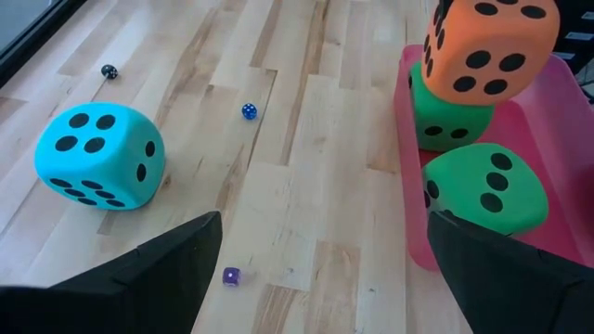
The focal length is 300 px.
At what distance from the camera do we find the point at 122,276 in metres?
0.061

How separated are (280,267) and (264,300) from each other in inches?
1.26

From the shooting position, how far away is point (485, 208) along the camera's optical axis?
0.745 feet

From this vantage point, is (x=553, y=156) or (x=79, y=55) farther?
(x=79, y=55)

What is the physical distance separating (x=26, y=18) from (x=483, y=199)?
25.82 inches

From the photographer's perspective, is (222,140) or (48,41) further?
(48,41)

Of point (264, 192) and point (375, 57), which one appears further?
point (375, 57)

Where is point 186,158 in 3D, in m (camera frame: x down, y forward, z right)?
(-0.013, 0.345, -0.130)

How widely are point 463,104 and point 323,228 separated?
0.174 metres

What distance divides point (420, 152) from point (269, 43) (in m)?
0.275

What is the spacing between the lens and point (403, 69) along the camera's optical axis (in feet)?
1.131

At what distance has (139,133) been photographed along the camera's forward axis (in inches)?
11.21

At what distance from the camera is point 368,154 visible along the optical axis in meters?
0.351

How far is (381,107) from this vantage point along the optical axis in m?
0.391

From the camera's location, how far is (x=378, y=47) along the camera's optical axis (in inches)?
17.84

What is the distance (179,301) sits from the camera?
77 millimetres

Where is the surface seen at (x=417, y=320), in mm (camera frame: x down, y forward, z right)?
(132, 260, 103)

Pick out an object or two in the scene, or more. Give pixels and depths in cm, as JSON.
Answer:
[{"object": "green die", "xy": [449, 110], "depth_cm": 29.4}]
